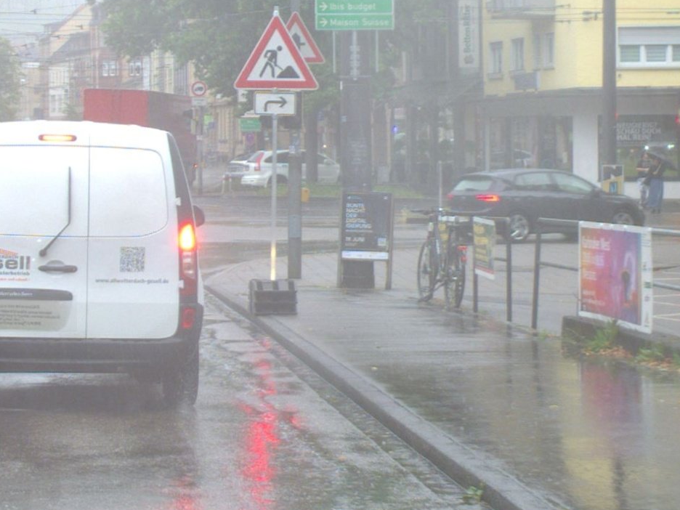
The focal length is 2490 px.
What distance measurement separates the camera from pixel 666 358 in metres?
18.1

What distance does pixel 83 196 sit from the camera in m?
14.8

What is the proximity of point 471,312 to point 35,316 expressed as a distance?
708 inches

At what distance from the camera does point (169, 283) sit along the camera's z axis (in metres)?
14.9

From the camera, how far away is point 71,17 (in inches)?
1268

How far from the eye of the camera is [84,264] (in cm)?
1477

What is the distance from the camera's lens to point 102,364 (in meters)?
14.7

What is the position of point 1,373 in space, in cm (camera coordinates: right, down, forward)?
(-202, 70, 1478)

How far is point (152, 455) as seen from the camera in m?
14.8

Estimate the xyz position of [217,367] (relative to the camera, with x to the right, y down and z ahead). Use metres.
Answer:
(-0.73, 0.67, 14.89)

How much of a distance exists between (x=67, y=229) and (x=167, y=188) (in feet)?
2.12

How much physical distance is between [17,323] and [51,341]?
23cm

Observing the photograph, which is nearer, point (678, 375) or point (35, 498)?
point (35, 498)

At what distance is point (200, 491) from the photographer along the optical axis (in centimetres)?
1496

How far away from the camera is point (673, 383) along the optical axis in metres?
18.1

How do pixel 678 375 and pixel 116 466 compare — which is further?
pixel 678 375

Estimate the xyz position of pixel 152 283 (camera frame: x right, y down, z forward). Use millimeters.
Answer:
(-1115, 170, 14837)

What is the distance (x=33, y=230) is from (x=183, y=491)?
1.79 meters

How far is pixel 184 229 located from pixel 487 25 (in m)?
17.9

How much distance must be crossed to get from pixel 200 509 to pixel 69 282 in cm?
156
